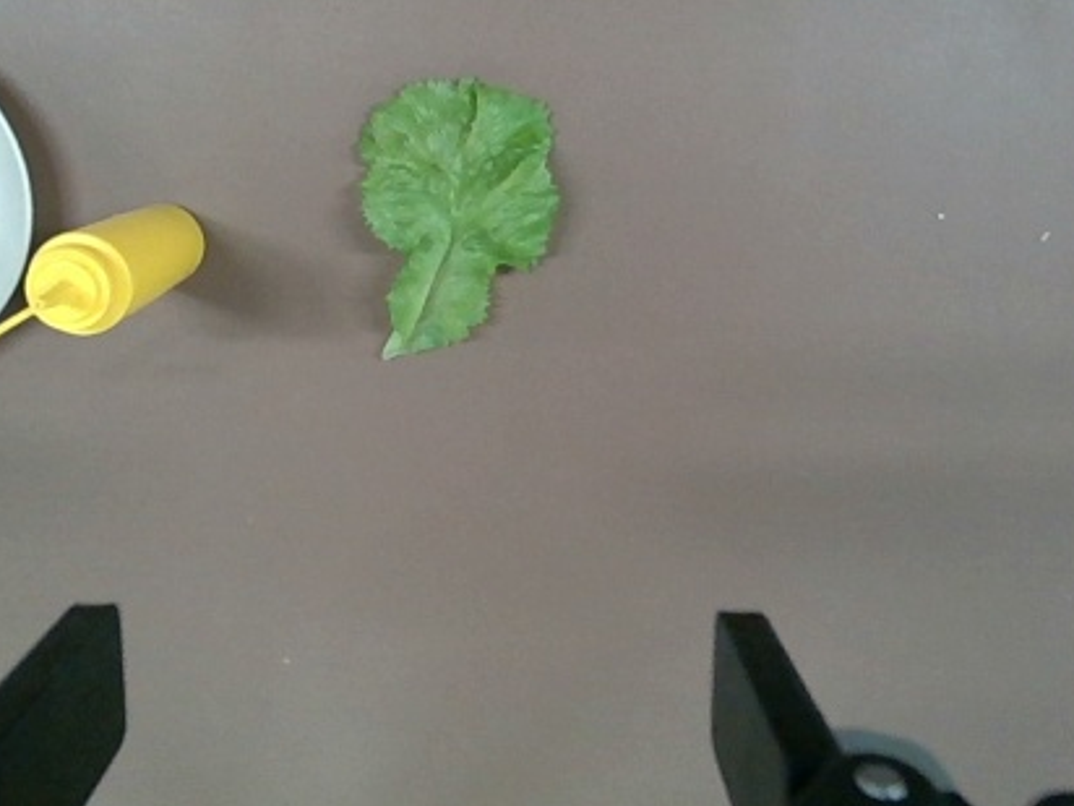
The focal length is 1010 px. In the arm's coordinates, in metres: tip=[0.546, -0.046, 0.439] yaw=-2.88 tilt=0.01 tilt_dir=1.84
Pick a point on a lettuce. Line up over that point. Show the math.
Lettuce: at (454, 196)
Where the gripper would land: (467, 277)
Gap right in the image ≈ -0.006 m
Gap up in the image ≈ 0.046 m
Image right, in the arm's axes = (cos(yaw), sin(yaw)) = (cos(-2.88), sin(-2.88)) = (-0.966, -0.259)
Image up, in the arm's axes = (-sin(yaw), cos(yaw)) = (0.259, -0.966)
Move = gap right * image right + gap up * image up = -0.006 * (-0.966, -0.259) + 0.046 * (0.259, -0.966) = (0.018, -0.043) m
Goal = tip + move = (0.546, -0.046) + (0.018, -0.043) = (0.564, -0.089) m
Length of the move = sqrt(0.018^2 + (-0.043)^2) = 0.047 m
Lined up already (within 0.02 m)? 0.047 >= 0.02, so no
